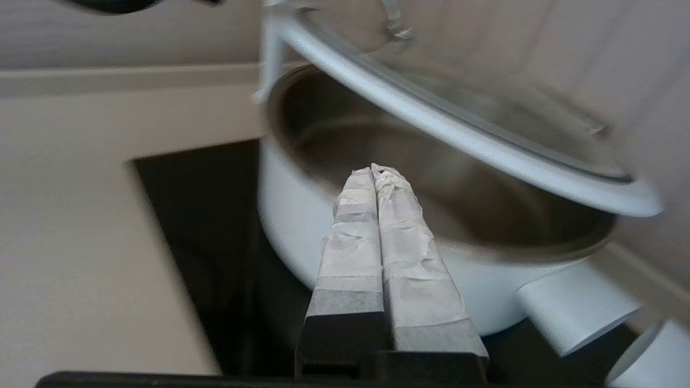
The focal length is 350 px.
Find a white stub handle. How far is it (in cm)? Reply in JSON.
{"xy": [577, 306], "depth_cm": 20.5}
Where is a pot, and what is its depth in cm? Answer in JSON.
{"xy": [290, 216], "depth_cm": 26.7}
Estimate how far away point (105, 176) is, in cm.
34.8
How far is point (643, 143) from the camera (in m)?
0.37
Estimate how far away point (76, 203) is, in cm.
31.4
